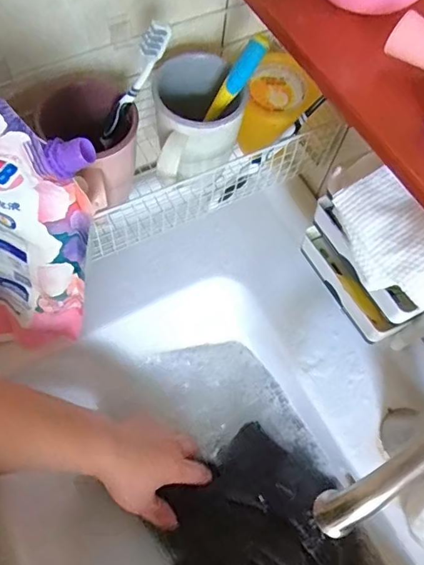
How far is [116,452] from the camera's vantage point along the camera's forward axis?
42.8 cm

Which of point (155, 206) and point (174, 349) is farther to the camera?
point (174, 349)

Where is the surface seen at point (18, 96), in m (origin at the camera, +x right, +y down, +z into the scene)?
(-0.165, -0.158, 0.401)

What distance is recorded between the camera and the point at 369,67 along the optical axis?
0.282 metres

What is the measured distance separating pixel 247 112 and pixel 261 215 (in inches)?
4.52

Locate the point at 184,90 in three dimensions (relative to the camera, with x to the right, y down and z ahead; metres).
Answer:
(-0.025, -0.175, 0.431)

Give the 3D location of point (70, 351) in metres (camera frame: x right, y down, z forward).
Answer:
(-0.149, 0.073, 0.499)

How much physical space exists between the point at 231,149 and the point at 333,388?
261 mm

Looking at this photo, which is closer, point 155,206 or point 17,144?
point 17,144

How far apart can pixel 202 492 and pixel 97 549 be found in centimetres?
11.9

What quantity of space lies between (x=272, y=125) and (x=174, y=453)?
0.332 metres

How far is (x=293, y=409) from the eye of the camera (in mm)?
529

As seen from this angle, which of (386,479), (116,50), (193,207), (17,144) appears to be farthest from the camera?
(193,207)

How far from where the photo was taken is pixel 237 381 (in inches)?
21.59

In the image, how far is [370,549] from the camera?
0.478 m

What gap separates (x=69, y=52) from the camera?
397 mm

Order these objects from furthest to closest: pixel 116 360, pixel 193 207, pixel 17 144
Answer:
pixel 116 360 → pixel 193 207 → pixel 17 144

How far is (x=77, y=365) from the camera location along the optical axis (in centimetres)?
51.0

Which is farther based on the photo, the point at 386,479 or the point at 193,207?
the point at 193,207

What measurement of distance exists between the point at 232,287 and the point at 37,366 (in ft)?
0.746

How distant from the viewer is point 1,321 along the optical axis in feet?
1.517

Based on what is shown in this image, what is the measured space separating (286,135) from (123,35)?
0.542ft

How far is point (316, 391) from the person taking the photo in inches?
19.33
